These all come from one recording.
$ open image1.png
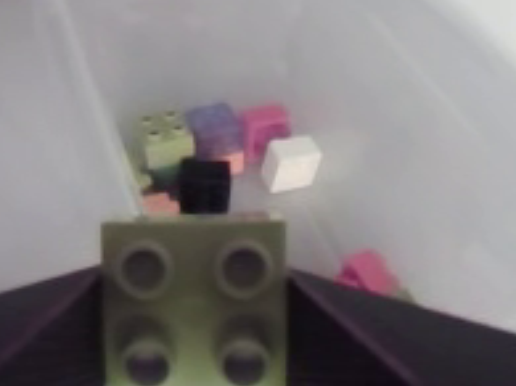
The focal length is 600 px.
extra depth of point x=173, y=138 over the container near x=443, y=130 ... 8.1 cm
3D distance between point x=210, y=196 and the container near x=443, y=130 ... 15.2 cm
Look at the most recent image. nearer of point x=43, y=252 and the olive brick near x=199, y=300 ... The olive brick near x=199, y=300
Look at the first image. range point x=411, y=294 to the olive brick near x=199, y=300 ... 26.2 cm
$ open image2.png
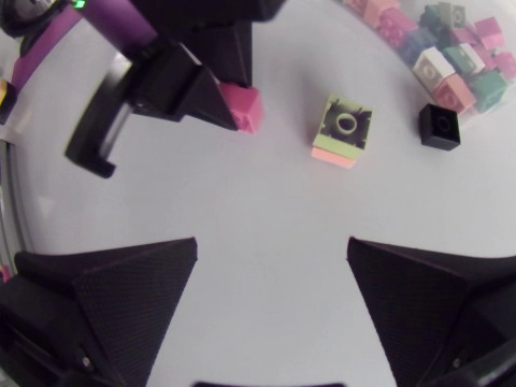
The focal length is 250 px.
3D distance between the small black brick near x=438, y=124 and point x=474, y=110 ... 5.1 cm
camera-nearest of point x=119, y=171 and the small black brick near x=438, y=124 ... The small black brick near x=438, y=124
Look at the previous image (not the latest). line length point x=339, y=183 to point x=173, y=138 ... 11.2 cm
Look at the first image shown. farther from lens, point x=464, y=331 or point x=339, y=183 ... Point x=339, y=183
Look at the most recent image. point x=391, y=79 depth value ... 18.5 cm
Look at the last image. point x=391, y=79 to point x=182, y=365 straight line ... 32.2 cm
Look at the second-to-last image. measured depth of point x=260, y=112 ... 42.2 cm
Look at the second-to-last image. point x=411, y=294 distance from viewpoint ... 33.8 cm
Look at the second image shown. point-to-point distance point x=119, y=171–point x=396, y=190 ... 24.6 cm
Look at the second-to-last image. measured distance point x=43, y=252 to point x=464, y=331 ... 34.2 cm
